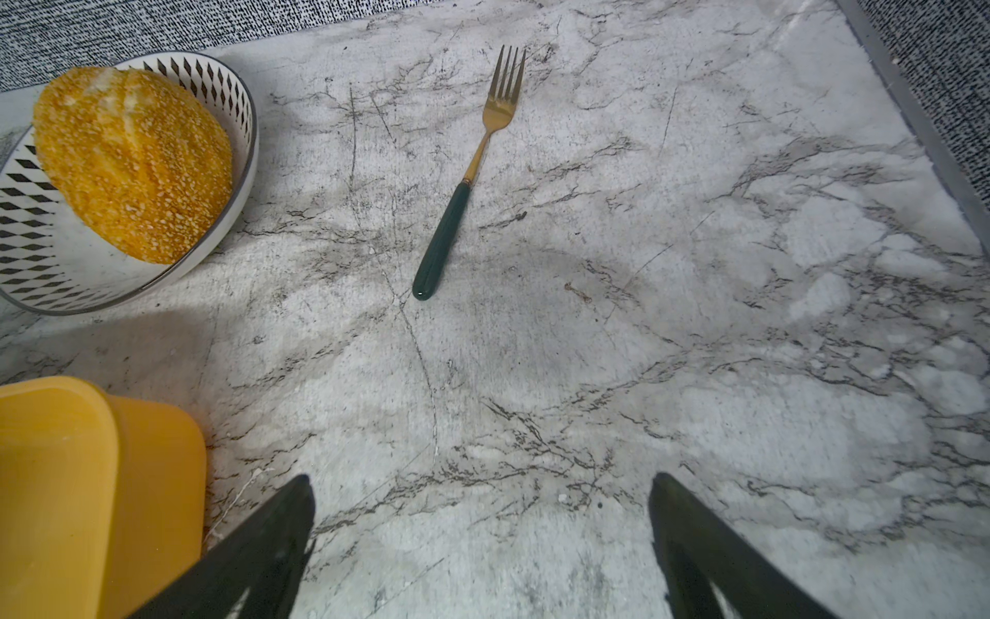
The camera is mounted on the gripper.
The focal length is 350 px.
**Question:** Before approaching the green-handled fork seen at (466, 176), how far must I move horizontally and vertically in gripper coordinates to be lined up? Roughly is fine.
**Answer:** left: 14 mm, up: 50 mm

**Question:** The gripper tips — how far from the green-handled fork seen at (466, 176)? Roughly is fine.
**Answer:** 210 mm

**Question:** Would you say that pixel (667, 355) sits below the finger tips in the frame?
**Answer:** no

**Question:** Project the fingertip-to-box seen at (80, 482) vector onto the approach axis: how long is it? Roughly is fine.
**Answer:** 80 mm

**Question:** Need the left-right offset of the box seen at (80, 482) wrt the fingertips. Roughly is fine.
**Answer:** left: 251 mm

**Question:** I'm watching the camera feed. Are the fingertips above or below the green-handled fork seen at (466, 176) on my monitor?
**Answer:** below

